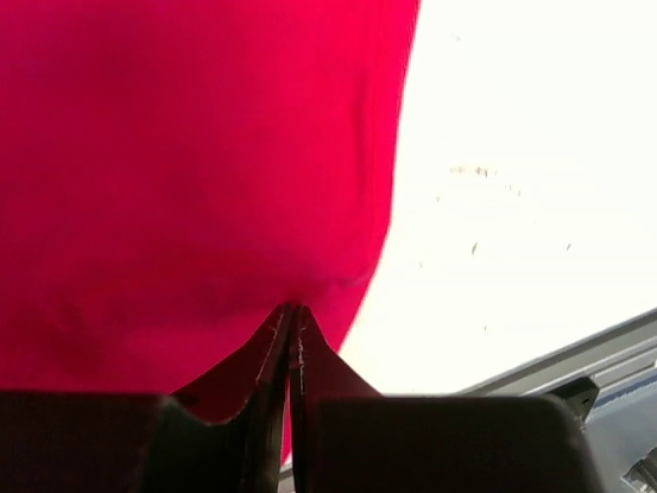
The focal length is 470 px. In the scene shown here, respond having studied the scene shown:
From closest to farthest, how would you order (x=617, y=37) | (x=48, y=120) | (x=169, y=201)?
1. (x=48, y=120)
2. (x=169, y=201)
3. (x=617, y=37)

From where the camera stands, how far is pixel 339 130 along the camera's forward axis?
0.123 meters

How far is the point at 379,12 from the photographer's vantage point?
109mm

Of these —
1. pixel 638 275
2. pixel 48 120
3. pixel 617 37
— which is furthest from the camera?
pixel 638 275

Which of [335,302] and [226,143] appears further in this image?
[335,302]

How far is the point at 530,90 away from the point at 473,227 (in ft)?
0.163

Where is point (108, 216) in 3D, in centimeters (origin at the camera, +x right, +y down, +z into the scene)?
(-5.4, -0.7, 11.3)

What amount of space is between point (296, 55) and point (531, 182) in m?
0.101

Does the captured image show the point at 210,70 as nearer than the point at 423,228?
Yes

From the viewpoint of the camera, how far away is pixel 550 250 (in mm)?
198

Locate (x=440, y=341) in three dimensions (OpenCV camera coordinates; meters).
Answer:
(0.051, 0.043, 0.212)

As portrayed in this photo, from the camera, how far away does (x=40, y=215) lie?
107 millimetres

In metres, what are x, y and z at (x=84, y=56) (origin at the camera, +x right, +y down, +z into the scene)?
(-0.049, -0.038, 0.093)

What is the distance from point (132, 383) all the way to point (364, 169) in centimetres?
9.9

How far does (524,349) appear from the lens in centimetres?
24.7

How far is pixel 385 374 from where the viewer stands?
0.700 ft

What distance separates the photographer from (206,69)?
4.03 inches

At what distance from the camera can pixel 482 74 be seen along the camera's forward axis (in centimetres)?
13.2

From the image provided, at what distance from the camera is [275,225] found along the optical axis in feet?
0.434

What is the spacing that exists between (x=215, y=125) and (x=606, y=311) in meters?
0.236

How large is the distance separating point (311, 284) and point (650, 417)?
0.411m

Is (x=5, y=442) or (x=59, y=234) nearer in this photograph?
(x=5, y=442)
